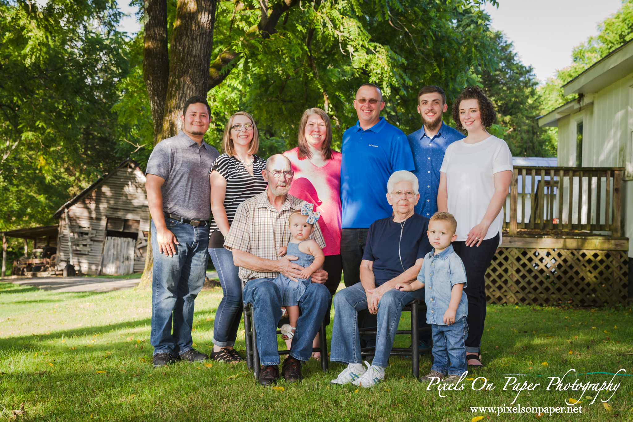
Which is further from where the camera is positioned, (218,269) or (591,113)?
(591,113)

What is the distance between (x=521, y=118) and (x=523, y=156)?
2.62m

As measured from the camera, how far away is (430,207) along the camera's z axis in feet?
14.4

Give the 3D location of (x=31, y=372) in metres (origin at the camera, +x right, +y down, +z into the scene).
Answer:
(-2.34, 1.32, 3.97)

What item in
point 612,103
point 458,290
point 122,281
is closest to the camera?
point 458,290

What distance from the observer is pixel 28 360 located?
4379mm

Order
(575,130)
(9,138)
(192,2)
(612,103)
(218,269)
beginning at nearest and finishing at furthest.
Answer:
1. (218,269)
2. (192,2)
3. (612,103)
4. (575,130)
5. (9,138)

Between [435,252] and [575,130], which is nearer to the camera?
[435,252]

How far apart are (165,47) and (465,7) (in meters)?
6.57

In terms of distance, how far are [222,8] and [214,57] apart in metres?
1.27

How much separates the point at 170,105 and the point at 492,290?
717 cm

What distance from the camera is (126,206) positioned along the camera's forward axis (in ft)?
84.7

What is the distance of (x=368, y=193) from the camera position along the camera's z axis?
13.8 ft

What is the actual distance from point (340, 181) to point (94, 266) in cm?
2473

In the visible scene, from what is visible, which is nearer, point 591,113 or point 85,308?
point 85,308

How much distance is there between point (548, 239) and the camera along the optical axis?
366 inches

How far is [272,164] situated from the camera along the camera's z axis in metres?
3.84

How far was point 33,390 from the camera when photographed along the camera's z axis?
346 cm

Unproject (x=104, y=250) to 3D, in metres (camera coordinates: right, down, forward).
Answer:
(-11.26, 2.12, 25.70)

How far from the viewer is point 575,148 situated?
44.0ft

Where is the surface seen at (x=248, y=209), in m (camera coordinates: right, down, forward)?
(-0.55, -0.02, 3.91)

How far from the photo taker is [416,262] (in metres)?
3.81

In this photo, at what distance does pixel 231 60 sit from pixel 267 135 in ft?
50.7
